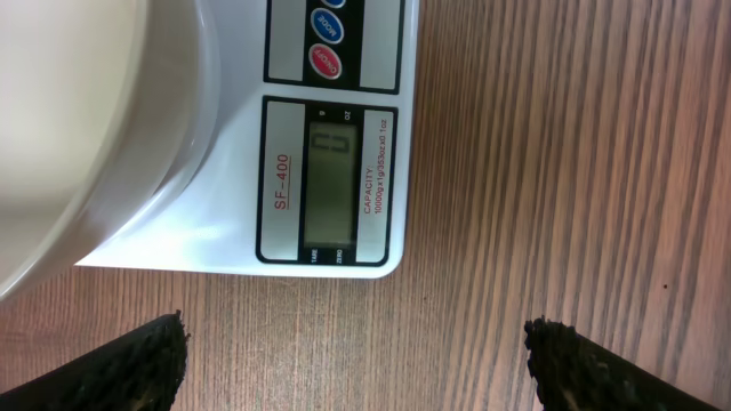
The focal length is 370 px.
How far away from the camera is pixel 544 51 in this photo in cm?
17.1

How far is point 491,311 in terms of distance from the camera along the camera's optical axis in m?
0.179

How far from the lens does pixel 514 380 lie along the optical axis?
182 millimetres

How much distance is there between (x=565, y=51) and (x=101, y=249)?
0.726 feet

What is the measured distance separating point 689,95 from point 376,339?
0.622ft

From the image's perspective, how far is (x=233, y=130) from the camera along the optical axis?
147mm

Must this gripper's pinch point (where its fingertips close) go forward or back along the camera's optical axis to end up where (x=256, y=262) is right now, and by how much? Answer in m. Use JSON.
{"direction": "forward", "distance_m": 0.057}

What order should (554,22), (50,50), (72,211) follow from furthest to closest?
1. (554,22)
2. (50,50)
3. (72,211)

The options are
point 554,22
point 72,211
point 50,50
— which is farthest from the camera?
point 554,22

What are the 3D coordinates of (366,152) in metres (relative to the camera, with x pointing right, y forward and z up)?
(0.000, 0.155, 0.023)

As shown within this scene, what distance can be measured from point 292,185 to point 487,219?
3.62 inches

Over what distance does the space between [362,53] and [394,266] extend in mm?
90

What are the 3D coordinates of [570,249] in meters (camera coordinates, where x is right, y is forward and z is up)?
(0.099, 0.178, -0.021)

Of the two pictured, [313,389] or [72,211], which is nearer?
[72,211]

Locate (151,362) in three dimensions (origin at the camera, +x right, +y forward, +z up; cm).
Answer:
(-4.7, 8.0, -3.4)

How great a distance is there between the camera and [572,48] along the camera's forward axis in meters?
0.171

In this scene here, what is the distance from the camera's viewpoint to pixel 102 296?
6.83 inches

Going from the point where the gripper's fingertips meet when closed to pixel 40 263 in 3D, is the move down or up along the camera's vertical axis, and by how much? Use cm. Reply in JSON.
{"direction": "up", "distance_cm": 2.3}

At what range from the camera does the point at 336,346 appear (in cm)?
17.8

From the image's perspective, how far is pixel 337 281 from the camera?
0.577 feet

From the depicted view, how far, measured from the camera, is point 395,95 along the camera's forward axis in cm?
15.4

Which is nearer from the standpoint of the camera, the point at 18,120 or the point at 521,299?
the point at 18,120

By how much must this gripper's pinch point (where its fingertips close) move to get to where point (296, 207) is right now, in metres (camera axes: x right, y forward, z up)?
(-0.028, 0.057, 0.033)

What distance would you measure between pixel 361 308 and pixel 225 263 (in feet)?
0.217

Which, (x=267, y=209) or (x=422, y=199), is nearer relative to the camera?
(x=267, y=209)

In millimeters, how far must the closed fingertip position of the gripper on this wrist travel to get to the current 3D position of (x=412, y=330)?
91

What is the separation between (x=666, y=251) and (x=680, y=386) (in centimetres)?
7.0
